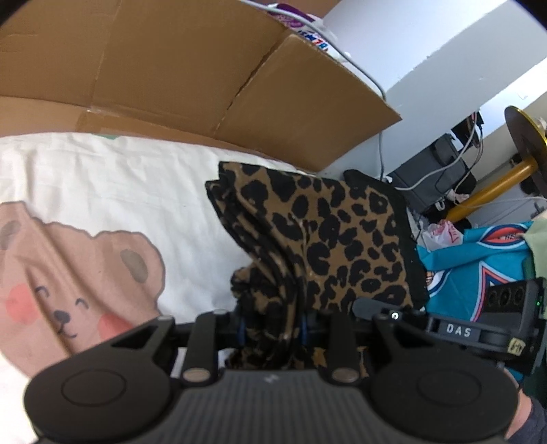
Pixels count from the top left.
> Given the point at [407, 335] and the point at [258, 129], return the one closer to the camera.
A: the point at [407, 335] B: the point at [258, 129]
A
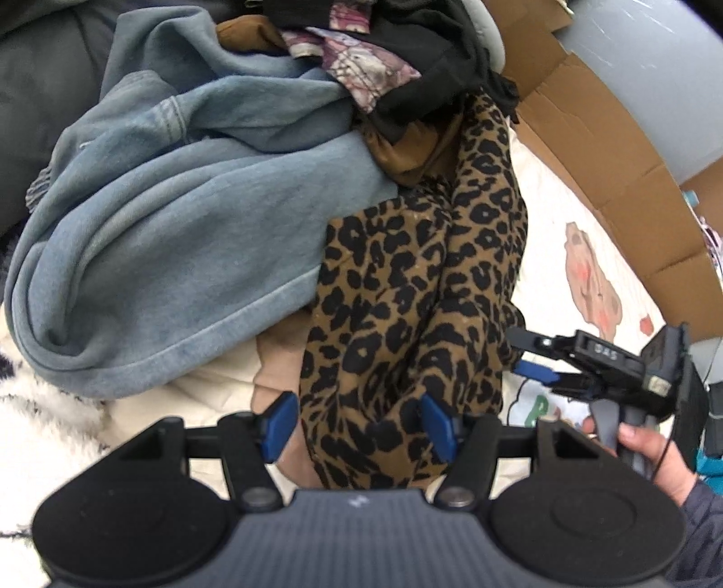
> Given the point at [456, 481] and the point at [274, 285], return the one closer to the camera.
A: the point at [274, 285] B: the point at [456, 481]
B
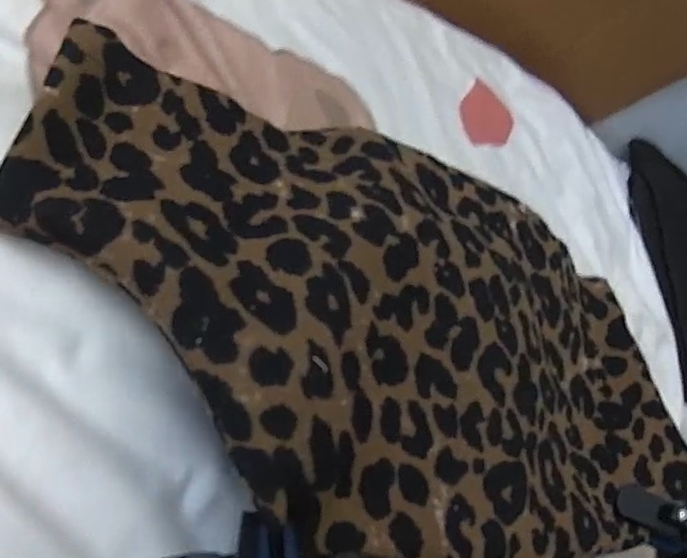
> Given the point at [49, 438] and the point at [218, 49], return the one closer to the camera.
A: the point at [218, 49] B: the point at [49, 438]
B
